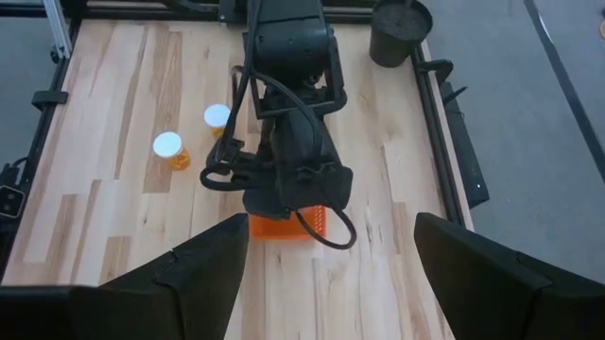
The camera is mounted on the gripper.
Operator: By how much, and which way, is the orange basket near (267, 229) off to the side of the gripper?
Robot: Maybe 7.1 cm to the left.
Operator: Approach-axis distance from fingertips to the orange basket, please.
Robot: Looks like 35.2 cm.
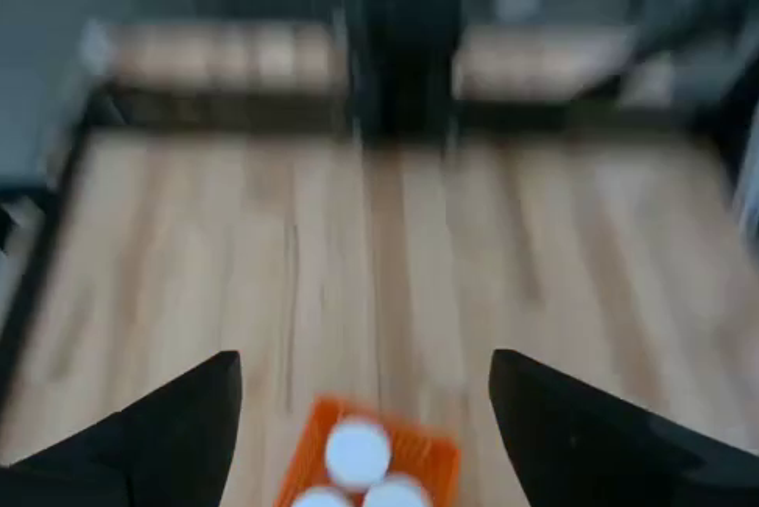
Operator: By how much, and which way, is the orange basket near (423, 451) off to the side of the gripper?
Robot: Maybe 6.0 cm to the right.
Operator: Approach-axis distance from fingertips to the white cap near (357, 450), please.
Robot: Looks like 18.5 cm.
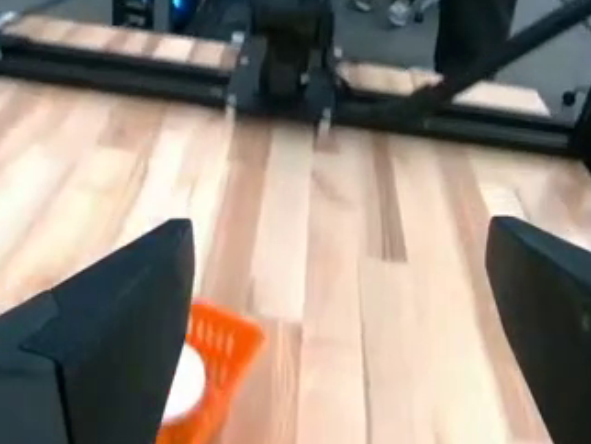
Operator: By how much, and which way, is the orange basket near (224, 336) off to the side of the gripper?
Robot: Maybe 5.1 cm to the left.
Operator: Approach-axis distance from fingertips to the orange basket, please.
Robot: Looks like 19.2 cm.
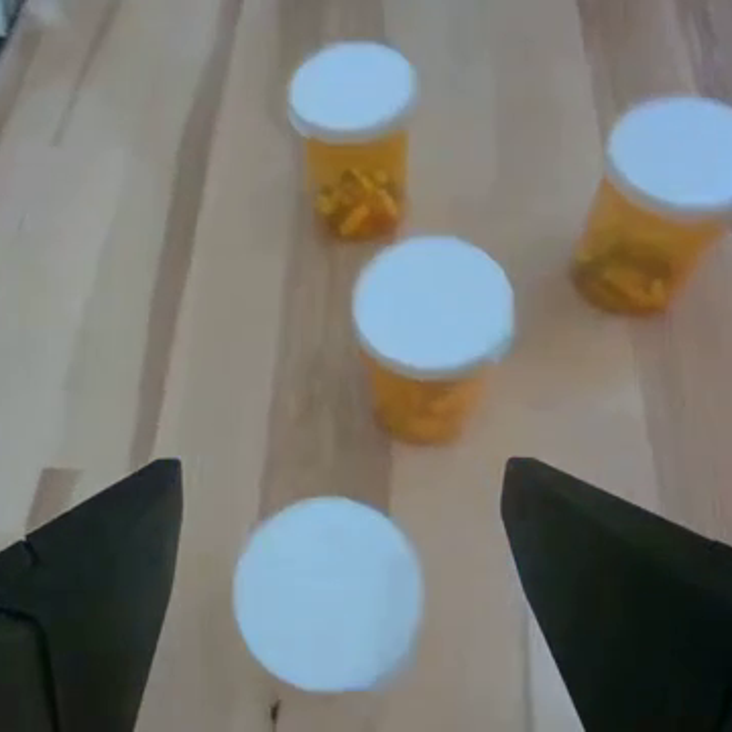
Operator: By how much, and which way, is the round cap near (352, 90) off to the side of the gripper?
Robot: Maybe 1.4 cm to the right.
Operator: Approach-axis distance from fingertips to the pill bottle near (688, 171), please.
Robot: Looks like 10.6 cm.
